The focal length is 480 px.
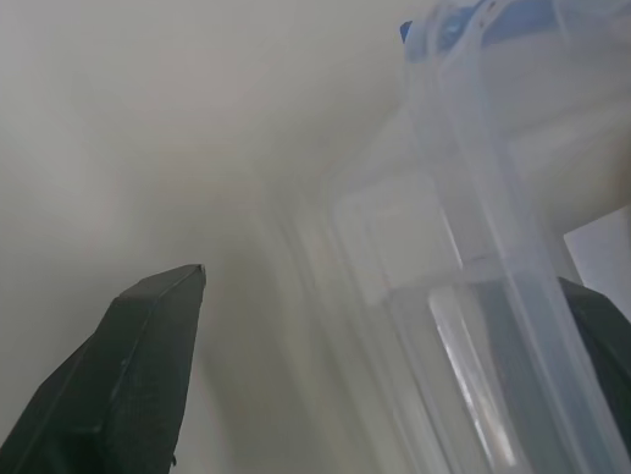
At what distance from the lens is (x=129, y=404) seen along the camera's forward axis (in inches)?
2.41

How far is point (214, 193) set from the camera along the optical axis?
124 mm

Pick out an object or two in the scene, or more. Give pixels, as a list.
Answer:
- food container [510, 253]

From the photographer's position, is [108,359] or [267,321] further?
[267,321]

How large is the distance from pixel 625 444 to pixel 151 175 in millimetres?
111

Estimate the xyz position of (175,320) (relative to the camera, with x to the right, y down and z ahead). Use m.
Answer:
(-0.023, 0.014, 0.080)

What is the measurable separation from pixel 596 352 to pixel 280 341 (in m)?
0.071

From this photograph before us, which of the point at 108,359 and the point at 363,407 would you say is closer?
the point at 108,359

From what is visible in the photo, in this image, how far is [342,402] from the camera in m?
0.119

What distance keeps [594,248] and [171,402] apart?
0.121 m

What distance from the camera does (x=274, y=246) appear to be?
124mm

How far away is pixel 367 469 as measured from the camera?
0.117 m

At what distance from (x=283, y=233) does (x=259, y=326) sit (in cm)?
2.4

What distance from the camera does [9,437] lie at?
0.059m

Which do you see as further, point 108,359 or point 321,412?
point 321,412

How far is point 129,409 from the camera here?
6.1cm

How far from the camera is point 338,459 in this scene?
0.116 metres

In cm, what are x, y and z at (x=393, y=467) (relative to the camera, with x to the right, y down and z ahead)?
(1.9, 5.7, 11.8)
